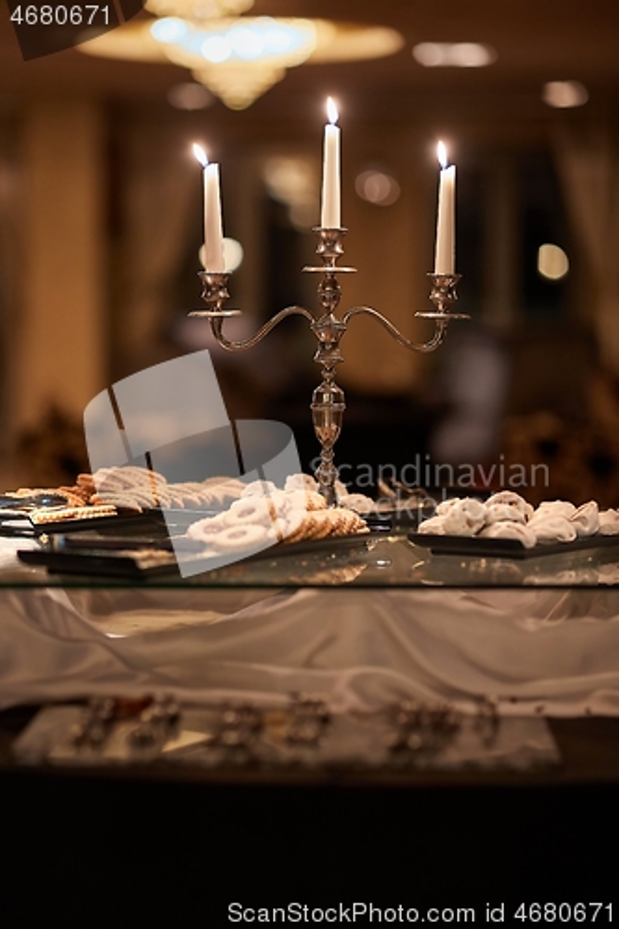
Estimate the true distance between the powdered sugar cookie @ <510, 532> and the silver candelabra @ <328, 339>. Report lengths in m. Use a full sentence. -> The direct distance between the powdered sugar cookie @ <510, 532> and the silver candelabra @ <328, 339> works out to 0.37 m.
How far does the camera sit from the silver candelabra? Report lengths in m. Use a full sentence. -> From the viewpoint of this photo, the silver candelabra is 2.25 m away.
distance from camera to the lit candle @ <445, 216>? Report lengths in m. Use a full sentence. -> From the viewpoint of this photo, the lit candle @ <445, 216> is 2.22 m away.
In this photo, does the black serving tray @ <140, 565> lie less than 3 m from the point the shot was taken from? Answer yes or no. -> Yes.
Along the viewing direction, how far away is the powdered sugar cookie @ <510, 532>? Report lengths in m. Use a full sentence. -> Looking through the camera, the powdered sugar cookie @ <510, 532> is about 2.03 m away.
camera to pixel <339, 742> distance pls
Report lengths in m. Tell me briefly. -> Pixel <339, 742> is at a depth of 2.05 m.
What's the as-the-crow-flies distance from the black serving tray @ <140, 565> to the lit candle @ <445, 216>? Report lengths in m. Use a full sentence. -> The real-world distance between the black serving tray @ <140, 565> and the lit candle @ <445, 216> is approximately 0.63 m.
What distance separates pixel <244, 662> from the camera? Report lengths in m. Tell me briefly. -> Looking through the camera, pixel <244, 662> is about 2.17 m away.
